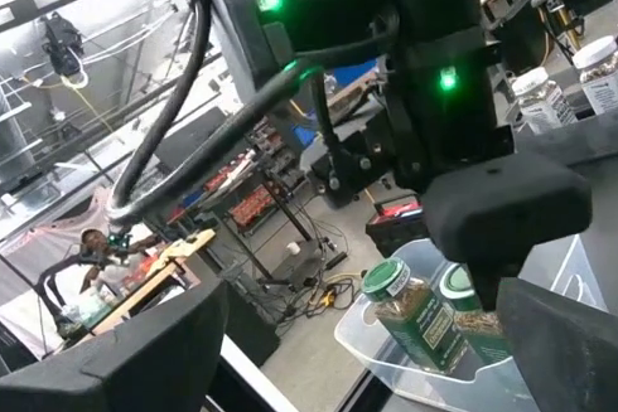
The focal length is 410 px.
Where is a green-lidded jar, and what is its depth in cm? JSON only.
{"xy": [413, 313], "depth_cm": 34.2}
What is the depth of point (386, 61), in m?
0.206
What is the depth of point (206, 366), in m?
0.091
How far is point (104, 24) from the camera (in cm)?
406.7
